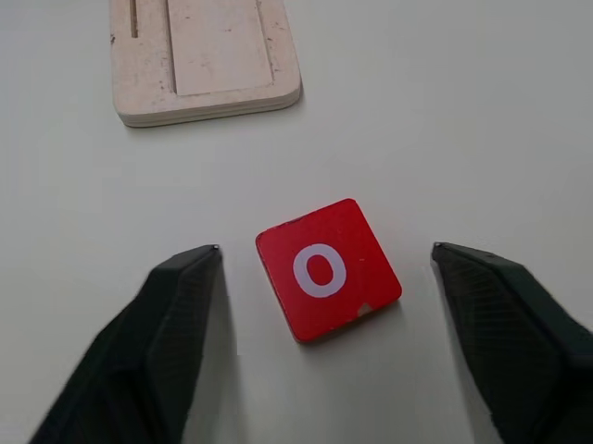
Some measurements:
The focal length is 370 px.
the point at (x=313, y=421) z-depth - 3.8 in
depth reading for the point at (x=461, y=302) - 3.5 in
the point at (x=379, y=325) minus the point at (x=539, y=293) depth - 1.5 in
the point at (x=461, y=302)–the point at (x=539, y=293) distance - 0.8 in
depth to the point at (x=171, y=142) - 4.9 in
distance between the point at (x=313, y=421) and the point at (x=243, y=159) - 3.2 in
distance from the point at (x=256, y=150) to the point at (x=171, y=142) - 1.1 in
